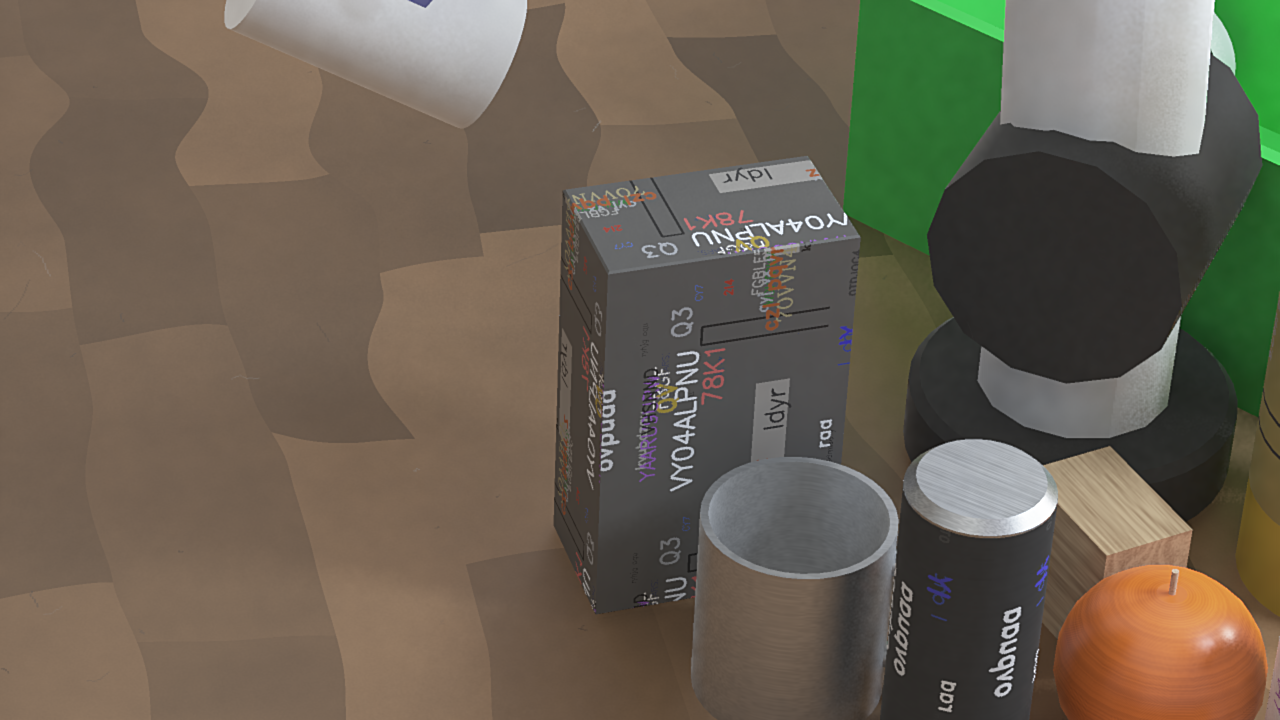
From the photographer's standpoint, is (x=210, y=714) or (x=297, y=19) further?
(x=297, y=19)

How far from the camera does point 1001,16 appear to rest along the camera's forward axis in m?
1.618

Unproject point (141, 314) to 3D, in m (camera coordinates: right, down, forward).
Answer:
(-0.212, -0.019, 1.514)

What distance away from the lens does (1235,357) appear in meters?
1.476

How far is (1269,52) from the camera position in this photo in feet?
5.394

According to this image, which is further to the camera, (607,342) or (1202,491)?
(1202,491)

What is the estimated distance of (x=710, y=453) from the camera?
1.333 m

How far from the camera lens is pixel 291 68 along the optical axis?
5.521 feet

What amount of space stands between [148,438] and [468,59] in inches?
7.98

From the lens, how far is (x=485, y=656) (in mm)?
1340

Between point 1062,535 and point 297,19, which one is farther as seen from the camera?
point 297,19

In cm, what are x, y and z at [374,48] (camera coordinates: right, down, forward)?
(-10.8, -12.7, 145.6)

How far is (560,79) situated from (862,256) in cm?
19.7

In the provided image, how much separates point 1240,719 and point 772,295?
8.91 inches

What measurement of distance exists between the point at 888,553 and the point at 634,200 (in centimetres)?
16.0

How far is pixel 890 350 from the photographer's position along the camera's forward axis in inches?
59.54

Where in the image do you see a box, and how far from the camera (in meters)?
[691,358], 1.304 meters

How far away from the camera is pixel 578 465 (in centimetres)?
135.2
